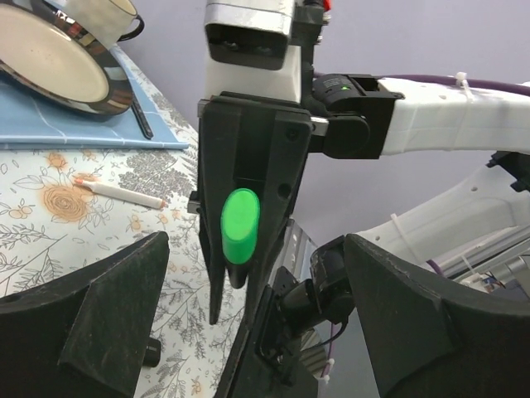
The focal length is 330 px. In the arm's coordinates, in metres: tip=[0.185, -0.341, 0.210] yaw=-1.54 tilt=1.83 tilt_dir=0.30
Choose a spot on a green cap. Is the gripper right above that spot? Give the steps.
Green cap: at (240, 215)
Spot straight below the gripper: (248, 246)
Offset right in the picture ≈ -0.015 m
Offset up in the picture ≈ -0.004 m
Picture right, in the arm's axes = (cos(yaw), sin(yaw)) = (cos(-1.54), sin(-1.54)) = (0.031, -1.000)
Picture up, in the arm's axes = (-sin(yaw), cos(yaw)) = (1.000, 0.031)
Move = offset right · picture right + offset up · picture up = -0.015 · (0.031, -1.000) + (-0.004) · (1.000, 0.031) = (-0.004, 0.015) m
Goal = tip + move = (0.185, -0.341) + (-0.004, 0.015) = (0.181, -0.326) m
Distance to move = √((-0.004)² + 0.015²) = 0.016 m
Lined up (within 0.02 m)? 0.016 < 0.02, so yes
